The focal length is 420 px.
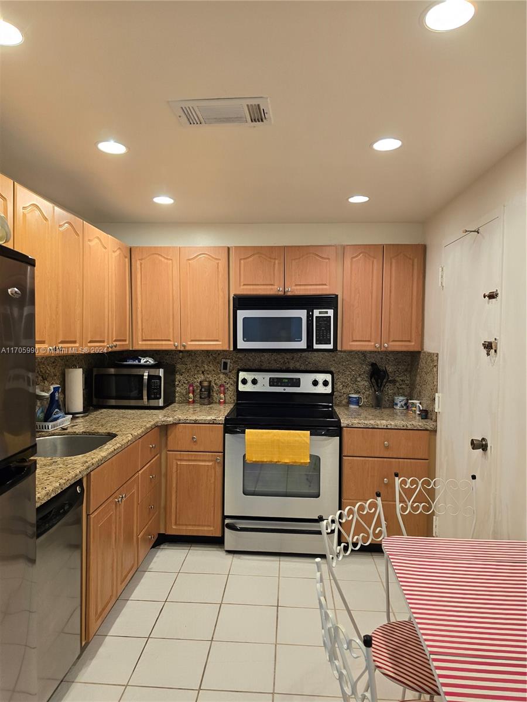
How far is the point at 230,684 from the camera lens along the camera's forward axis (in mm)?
1777

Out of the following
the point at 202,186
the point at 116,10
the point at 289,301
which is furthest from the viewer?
the point at 289,301

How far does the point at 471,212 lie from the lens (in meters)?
2.34

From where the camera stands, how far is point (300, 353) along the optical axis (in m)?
3.47

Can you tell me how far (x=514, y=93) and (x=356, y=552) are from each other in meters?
2.74

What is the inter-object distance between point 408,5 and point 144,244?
269 centimetres

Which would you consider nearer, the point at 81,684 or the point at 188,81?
the point at 188,81

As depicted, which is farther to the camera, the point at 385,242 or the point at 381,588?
the point at 385,242

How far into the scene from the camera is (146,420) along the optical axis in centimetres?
281

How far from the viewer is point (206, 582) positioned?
2557 mm

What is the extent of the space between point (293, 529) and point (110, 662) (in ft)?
4.44

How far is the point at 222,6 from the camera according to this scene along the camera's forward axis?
1082 mm

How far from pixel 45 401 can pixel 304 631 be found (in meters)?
2.01

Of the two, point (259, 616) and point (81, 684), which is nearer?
point (81, 684)

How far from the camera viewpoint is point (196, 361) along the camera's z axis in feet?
11.8

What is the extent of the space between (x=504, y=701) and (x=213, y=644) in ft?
5.14

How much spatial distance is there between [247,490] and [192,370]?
1148 mm

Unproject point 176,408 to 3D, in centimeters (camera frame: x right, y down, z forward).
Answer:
(-68, 45, 331)

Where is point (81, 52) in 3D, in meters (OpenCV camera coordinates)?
(-0.55, -0.90, 1.28)

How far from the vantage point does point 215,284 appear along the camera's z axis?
10.7ft

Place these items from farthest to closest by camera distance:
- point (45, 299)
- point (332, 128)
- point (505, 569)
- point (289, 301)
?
1. point (289, 301)
2. point (45, 299)
3. point (332, 128)
4. point (505, 569)

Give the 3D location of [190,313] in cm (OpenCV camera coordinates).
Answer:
(-57, -29, 328)

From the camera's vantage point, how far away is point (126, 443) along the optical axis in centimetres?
228
